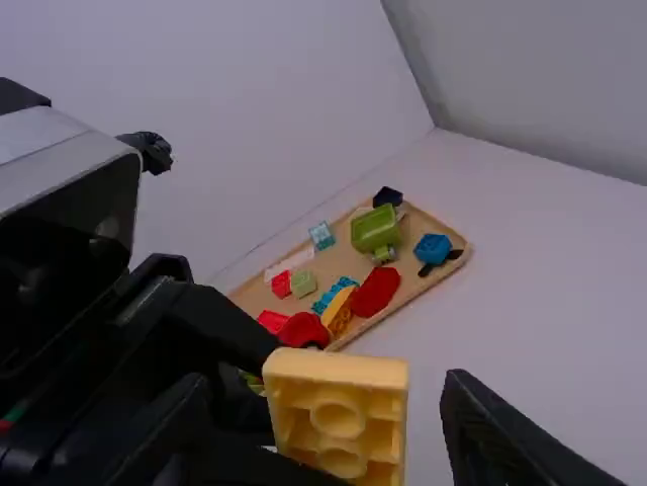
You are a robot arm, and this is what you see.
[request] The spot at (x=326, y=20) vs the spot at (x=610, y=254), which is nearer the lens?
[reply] The spot at (x=610, y=254).
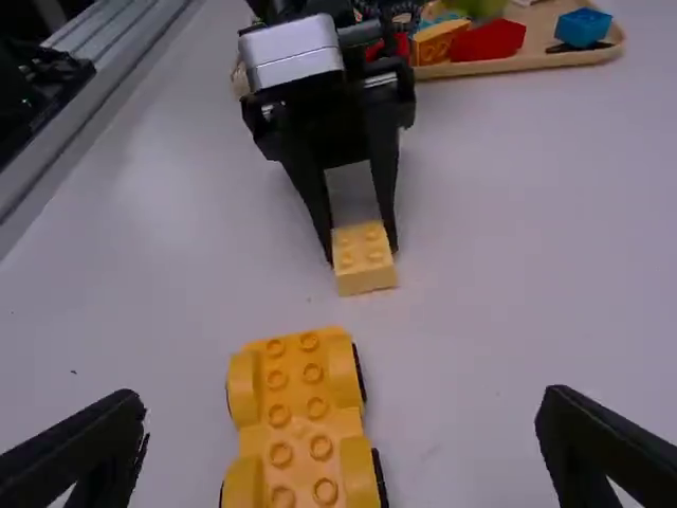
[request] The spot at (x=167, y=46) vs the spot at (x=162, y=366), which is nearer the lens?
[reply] The spot at (x=162, y=366).
